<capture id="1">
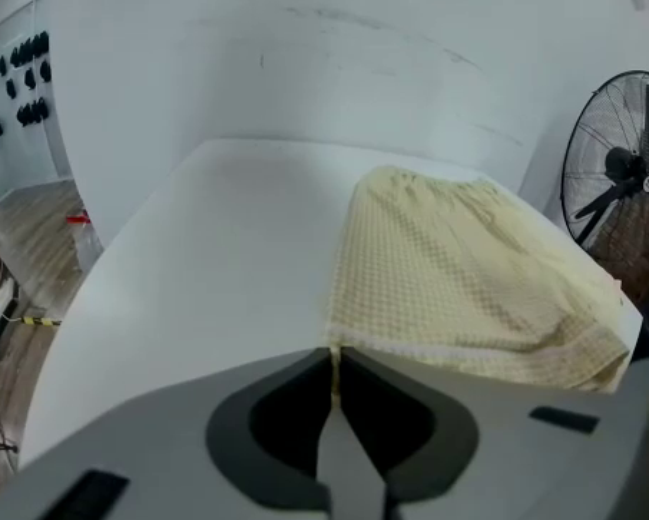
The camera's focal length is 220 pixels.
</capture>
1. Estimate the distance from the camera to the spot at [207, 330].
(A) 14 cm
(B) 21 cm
(A) 14 cm
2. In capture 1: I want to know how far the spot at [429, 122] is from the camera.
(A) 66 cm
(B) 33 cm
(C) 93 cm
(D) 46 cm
(D) 46 cm
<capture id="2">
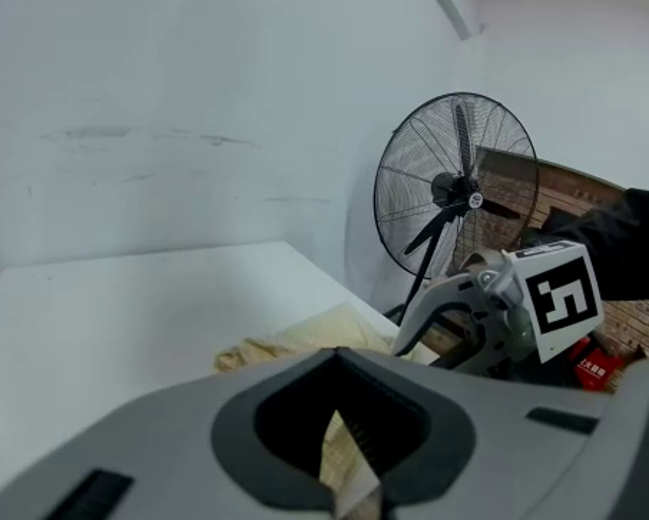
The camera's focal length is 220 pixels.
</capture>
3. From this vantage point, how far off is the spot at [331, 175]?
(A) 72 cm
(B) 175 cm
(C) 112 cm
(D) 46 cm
(A) 72 cm
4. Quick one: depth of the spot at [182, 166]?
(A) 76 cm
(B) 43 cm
(B) 43 cm
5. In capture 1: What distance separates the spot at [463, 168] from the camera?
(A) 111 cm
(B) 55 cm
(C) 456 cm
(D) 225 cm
(B) 55 cm
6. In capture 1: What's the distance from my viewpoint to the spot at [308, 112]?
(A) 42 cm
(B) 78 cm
(A) 42 cm
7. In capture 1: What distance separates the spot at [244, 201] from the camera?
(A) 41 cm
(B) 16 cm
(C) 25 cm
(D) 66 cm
(C) 25 cm
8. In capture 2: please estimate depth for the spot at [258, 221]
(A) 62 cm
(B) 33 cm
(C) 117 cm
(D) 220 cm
(A) 62 cm
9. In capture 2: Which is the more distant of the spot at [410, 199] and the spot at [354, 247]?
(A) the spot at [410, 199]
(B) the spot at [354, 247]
(B) the spot at [354, 247]
